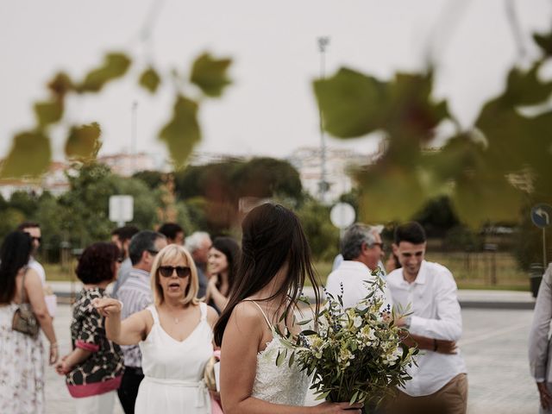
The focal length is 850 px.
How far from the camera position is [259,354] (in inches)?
102

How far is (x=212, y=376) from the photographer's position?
13.4 ft

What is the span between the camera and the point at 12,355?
554 cm

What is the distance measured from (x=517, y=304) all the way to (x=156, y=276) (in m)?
15.5

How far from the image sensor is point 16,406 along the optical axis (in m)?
5.54

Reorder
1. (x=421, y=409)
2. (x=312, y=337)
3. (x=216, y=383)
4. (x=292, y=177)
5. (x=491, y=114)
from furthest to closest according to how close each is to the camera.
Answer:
(x=216, y=383) → (x=312, y=337) → (x=421, y=409) → (x=292, y=177) → (x=491, y=114)

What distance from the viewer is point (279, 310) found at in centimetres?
268

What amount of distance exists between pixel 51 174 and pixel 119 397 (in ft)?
14.5

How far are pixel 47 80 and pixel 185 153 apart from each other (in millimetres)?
190

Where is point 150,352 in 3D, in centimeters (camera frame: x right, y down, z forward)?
(-63, 73, 426)

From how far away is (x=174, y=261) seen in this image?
182 inches

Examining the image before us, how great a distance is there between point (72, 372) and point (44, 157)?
167 inches

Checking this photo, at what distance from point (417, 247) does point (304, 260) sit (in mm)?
1922

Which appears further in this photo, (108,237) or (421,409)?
(108,237)

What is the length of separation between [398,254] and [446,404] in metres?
2.51

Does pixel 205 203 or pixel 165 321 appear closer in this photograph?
pixel 205 203

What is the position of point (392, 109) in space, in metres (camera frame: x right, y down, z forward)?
(0.11, -0.09, 0.82)

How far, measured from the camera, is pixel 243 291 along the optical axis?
2.69 m

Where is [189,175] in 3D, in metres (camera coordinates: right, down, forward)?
(-0.12, -0.04, 1.19)

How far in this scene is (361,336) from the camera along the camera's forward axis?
2.60 metres

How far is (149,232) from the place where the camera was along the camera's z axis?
5.61 m

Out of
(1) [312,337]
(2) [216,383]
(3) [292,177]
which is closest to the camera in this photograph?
(3) [292,177]
